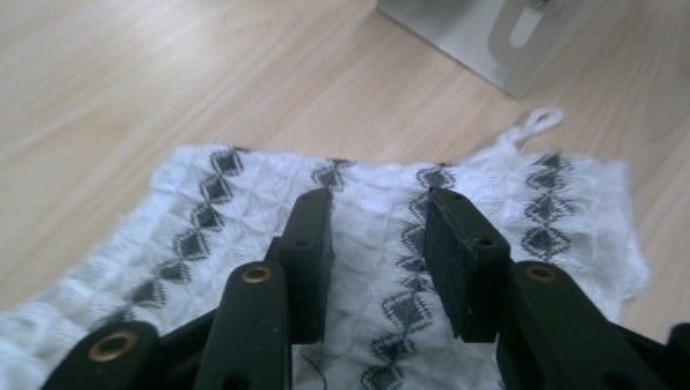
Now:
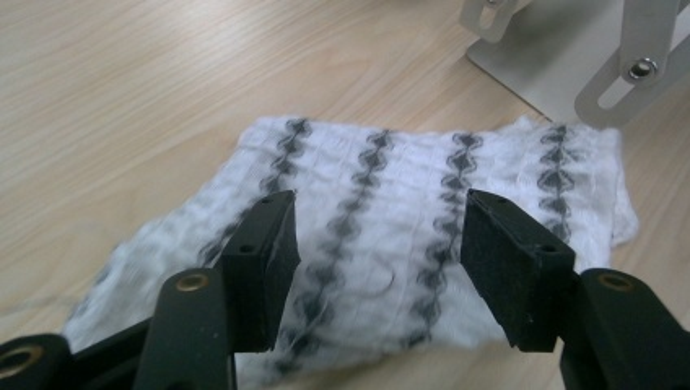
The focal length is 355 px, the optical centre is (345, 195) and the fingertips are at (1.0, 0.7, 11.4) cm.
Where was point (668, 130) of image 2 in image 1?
[594, 71]
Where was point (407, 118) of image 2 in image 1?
[311, 82]
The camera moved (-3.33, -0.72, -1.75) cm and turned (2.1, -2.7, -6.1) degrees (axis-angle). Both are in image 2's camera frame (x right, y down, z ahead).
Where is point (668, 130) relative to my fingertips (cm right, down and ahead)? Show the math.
Match in image 1: (594, 71)
Lens distortion: small
Without the rotation = (594, 71) rotated by (-2.1, 2.7, 6.1) degrees = (628, 110)
Disparity in x = 628 - 668 = -40 px
Pixels from centre = 628 - 345 = 283 px
Depth = (focal length * move right - pixels from centre * move ahead) / disparity = (355 * (-3.33) - 283 * (-1.75)) / (-40) = (-1182.15 - (-495.25)) / (-40) = -686.9 / (-40) = 17.2 cm
Right of the camera: about 15.8 cm
Down from the camera: about -3.2 cm
From the fingertips = (right, down, depth) - fingertips = (15.8, -3.2, 17.2) - (1.0, 0.7, 11.4) = (14.8, -3.9, 5.8) cm
Would the fingertips close on that exact spot? no
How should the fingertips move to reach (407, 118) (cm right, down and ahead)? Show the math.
Match in image 1: (311, 82)
Lens distortion: small
Without the rotation = (311, 82) rotated by (-2.1, 2.7, 6.1) degrees = (339, 94)
Disparity in x = 339 - 407 = -68 px
Pixels from centre = 339 - 345 = -6 px
Depth = (focal length * move right - pixels from centre * move ahead) / disparity = (355 * (-3.33) - (-6) * (-1.75)) / (-68) = (-1182.15 - 10.5) / (-68) = -1192.65 / (-68) = 17.5 cm
Right of the camera = (x - centre x) * depth / focal length = (407 - 345) * 17.5 / 355 = 3.1 cm
Down from the camera = (y - centre y) * depth / focal length = (118 - 195) * 17.5 / 355 = -3.8 cm
From the fingertips = (right, down, depth) - fingertips = (3.1, -3.8, 17.5) - (1.0, 0.7, 11.4) = (2.1, -4.5, 6.1) cm
Would the fingertips close on that exact spot? no
